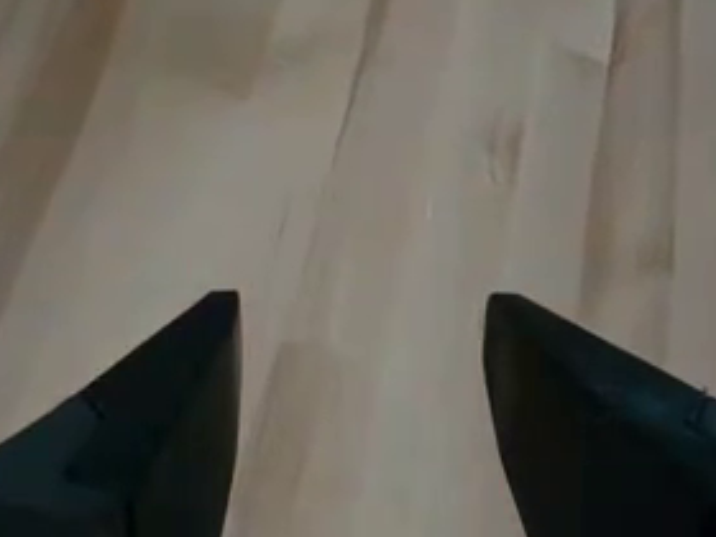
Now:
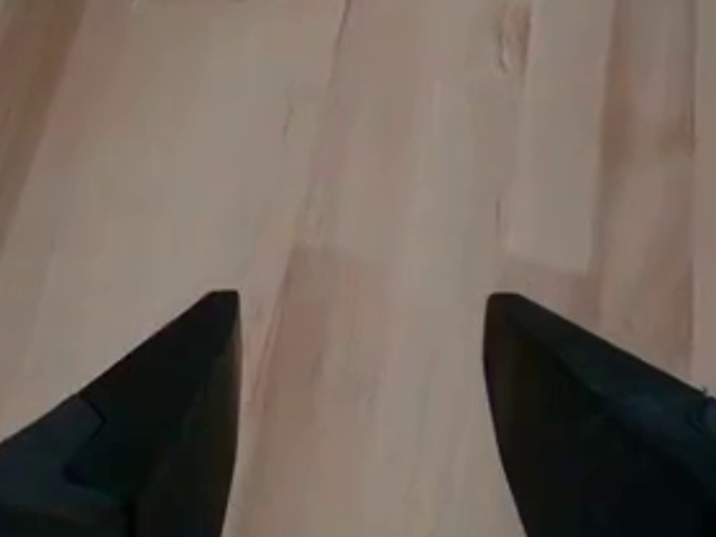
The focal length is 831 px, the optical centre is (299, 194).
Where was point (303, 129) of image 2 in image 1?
[298, 226]
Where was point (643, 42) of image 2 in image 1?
[626, 164]
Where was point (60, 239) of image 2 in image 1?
[54, 319]
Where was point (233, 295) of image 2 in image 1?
on the gripper
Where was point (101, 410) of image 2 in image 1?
on the gripper
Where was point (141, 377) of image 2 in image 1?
on the gripper
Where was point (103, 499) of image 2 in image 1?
on the gripper
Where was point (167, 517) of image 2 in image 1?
on the gripper
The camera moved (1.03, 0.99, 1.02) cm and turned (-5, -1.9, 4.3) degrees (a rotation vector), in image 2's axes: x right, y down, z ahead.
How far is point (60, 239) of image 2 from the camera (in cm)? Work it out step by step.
Match in image 1: (54, 319)
Lens distortion: small
Without the rotation = (54, 319) rotated by (5, 1.9, -4.3) degrees = (93, 261)
Shift in x = 93 - 60 = 33 px
Pixels from centre = 93 - 299 = -206 px
Depth = (focal length * move right - pixels from centre * move ahead) / shift = (831 * 1.03 - (-206) * 1.02) / 33 = (855.93 - (-210.12)) / 33 = 1066.05 / 33 = 32.3 cm
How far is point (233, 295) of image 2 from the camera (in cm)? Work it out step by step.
Match in image 1: it moves with the camera, so can't triangulate
Depth ~ 10.7 cm
